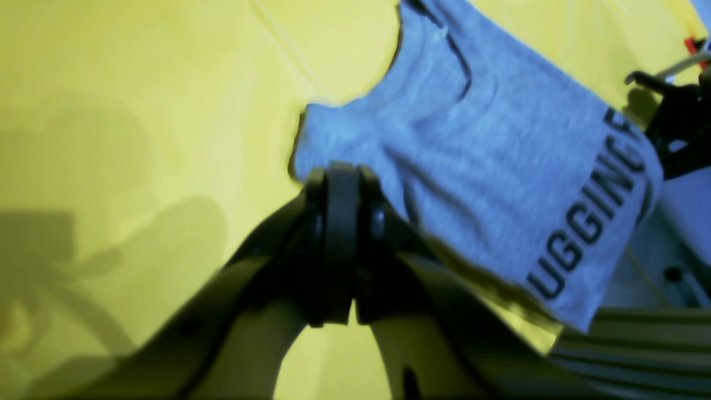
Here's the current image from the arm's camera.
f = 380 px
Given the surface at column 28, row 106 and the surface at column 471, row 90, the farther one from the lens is the surface at column 471, row 90.
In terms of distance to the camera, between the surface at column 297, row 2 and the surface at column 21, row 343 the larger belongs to the surface at column 297, row 2.
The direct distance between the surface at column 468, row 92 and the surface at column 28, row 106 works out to 29.9 centimeters.
